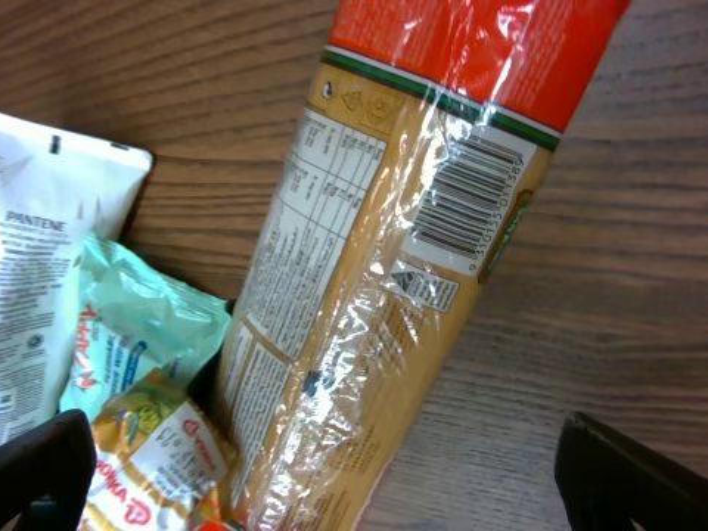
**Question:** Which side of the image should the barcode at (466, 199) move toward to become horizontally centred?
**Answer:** Left

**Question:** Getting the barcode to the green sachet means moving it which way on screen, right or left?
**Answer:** Left

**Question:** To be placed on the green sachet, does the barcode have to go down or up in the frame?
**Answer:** Down

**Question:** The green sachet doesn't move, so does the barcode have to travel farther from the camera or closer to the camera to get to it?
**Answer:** Farther

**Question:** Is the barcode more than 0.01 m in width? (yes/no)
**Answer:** Yes

